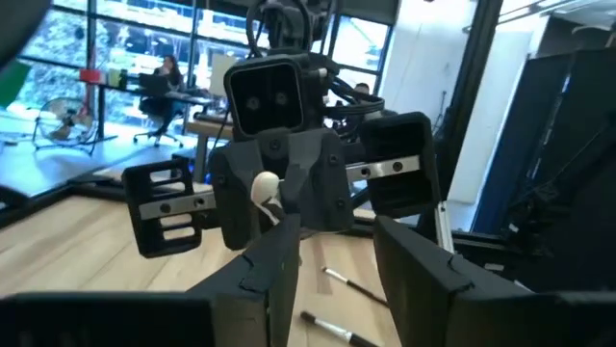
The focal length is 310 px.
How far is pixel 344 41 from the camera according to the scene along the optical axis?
3.659 meters

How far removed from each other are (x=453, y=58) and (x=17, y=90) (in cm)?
508.2

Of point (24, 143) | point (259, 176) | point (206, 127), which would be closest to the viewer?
point (259, 176)

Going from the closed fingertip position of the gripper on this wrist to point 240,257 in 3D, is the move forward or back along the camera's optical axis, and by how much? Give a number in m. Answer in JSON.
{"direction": "back", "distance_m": 0.037}

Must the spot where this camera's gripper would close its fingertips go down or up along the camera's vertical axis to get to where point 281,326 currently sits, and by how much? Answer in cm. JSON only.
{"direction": "down", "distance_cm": 1.7}

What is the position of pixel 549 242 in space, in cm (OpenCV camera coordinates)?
(55.0, 15.1, 70.9)

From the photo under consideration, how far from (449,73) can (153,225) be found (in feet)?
13.895

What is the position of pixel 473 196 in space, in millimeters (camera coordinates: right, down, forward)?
(1991, 238, 3788)

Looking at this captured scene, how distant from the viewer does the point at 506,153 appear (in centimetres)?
265.2

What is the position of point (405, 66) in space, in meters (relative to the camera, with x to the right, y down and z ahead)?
(1.154, -1.332, 3.748)

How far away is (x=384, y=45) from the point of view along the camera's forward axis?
3.686 metres

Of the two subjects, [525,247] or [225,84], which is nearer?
[225,84]

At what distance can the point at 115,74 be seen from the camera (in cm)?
340.6

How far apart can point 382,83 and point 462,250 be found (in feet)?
11.166

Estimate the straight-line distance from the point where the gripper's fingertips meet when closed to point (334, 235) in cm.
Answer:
54.8

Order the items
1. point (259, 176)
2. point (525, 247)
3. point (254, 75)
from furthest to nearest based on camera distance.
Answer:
1. point (525, 247)
2. point (254, 75)
3. point (259, 176)

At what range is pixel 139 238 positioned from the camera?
18.4cm

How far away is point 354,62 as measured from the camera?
12.183ft

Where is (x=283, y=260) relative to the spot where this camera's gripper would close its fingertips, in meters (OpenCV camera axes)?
(-0.016, 0.001, -0.036)

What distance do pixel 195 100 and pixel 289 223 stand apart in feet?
12.078

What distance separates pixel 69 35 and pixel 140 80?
1.041 metres

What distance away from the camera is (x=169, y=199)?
0.185m

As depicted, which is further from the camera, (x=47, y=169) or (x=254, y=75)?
(x=47, y=169)

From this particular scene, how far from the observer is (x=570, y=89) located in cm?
209.2

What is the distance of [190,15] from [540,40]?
3900 mm

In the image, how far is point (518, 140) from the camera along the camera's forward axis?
2.531 metres

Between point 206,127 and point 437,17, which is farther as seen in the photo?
point 437,17
